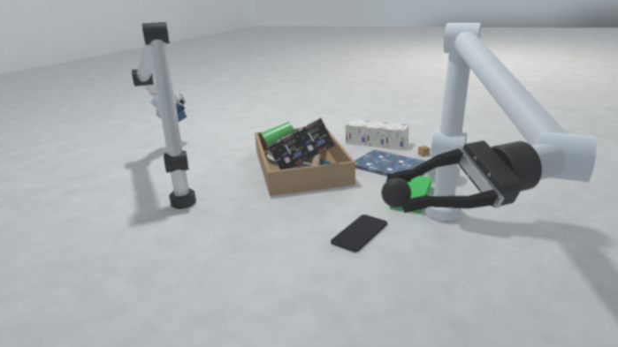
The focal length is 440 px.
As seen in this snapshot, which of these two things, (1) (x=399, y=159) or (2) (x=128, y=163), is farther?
(2) (x=128, y=163)

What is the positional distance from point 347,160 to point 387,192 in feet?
2.537

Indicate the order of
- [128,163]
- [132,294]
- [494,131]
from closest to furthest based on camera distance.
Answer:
[132,294], [128,163], [494,131]

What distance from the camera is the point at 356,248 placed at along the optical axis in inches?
39.37

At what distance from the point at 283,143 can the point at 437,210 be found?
46.8cm

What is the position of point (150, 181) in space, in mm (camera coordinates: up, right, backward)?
(-25, -505, -1416)

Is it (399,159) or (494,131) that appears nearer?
(399,159)

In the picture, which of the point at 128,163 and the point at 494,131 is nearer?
the point at 128,163

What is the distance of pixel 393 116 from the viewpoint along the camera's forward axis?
1.969 meters

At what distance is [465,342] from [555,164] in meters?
0.332

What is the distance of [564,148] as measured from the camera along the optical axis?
63.0cm

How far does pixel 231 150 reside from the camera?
164.7cm

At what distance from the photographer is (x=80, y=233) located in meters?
1.132

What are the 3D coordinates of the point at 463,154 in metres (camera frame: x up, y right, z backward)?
(0.027, 0.224, -0.637)

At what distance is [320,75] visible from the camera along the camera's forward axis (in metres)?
2.876

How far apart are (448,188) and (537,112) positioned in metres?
0.401

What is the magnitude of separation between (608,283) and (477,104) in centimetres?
135.5

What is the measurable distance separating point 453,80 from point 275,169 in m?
0.657

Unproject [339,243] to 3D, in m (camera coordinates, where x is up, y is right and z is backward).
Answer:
(-0.162, 0.072, -1.023)

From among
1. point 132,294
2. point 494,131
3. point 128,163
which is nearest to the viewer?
point 132,294

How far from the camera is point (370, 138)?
161.1 centimetres

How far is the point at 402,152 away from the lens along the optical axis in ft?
5.112

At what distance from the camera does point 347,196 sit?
1.260 meters
